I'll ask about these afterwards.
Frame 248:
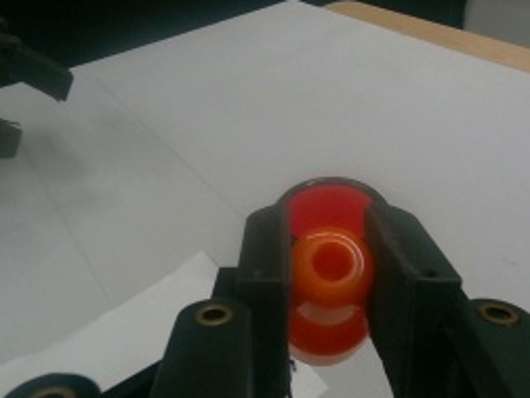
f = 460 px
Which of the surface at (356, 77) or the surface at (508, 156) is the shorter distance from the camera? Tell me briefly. The surface at (508, 156).
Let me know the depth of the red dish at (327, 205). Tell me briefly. Depth: 26.9 cm.
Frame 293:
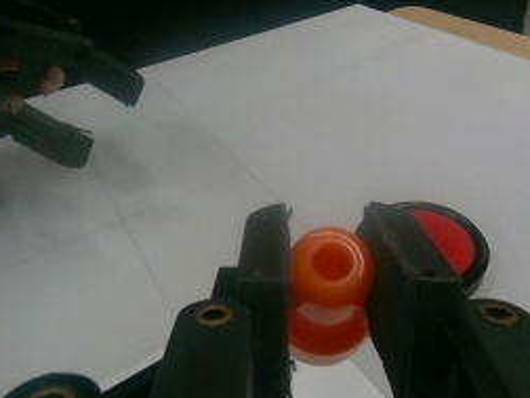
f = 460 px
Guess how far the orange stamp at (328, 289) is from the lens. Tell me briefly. 8.8 cm or so.
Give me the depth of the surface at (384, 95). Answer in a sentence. I'd estimate 39.6 cm.
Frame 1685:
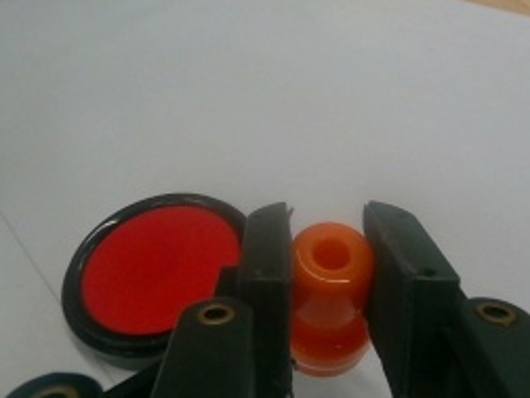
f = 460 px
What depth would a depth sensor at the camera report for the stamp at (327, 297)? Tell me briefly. About 8.8 cm.
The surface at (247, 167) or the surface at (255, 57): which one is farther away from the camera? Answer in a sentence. The surface at (255, 57) lies farther out.
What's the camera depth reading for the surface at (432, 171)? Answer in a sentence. The depth is 19.0 cm.
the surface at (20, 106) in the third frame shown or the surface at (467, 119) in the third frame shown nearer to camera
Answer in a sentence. That would be the surface at (467, 119) in the third frame shown.
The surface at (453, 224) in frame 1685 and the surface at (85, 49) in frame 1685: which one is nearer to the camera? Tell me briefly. Should be the surface at (453, 224) in frame 1685.
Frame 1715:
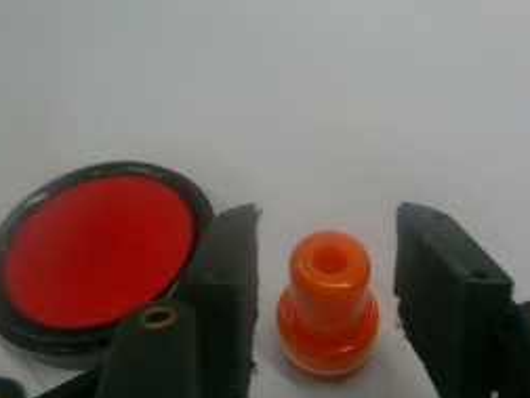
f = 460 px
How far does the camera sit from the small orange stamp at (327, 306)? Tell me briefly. Somewhere near 8.3 cm.
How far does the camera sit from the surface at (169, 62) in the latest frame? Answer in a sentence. That's 22.1 cm.
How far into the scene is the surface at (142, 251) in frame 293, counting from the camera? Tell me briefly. Maybe 27.7 cm.
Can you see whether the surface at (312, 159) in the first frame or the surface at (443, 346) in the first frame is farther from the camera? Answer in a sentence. The surface at (312, 159) in the first frame lies farther out.
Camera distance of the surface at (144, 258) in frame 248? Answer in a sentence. It's 27.0 cm away.
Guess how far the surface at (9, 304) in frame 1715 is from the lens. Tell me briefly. Approximately 12.4 cm.
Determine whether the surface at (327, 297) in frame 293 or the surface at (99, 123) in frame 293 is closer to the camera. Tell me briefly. the surface at (327, 297) in frame 293
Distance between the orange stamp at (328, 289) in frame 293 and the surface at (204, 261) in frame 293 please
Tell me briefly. About 18.2 cm apart.
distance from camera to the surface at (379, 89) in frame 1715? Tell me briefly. Maybe 19.5 cm.
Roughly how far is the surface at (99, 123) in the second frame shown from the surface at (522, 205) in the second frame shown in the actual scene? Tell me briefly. Approximately 34.3 cm.
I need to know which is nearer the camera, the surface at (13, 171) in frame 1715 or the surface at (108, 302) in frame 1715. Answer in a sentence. The surface at (108, 302) in frame 1715 is the nearer one.
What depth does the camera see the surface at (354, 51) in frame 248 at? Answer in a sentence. The depth is 46.9 cm.
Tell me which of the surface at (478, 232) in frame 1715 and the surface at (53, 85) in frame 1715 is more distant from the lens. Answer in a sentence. The surface at (53, 85) in frame 1715 is more distant.
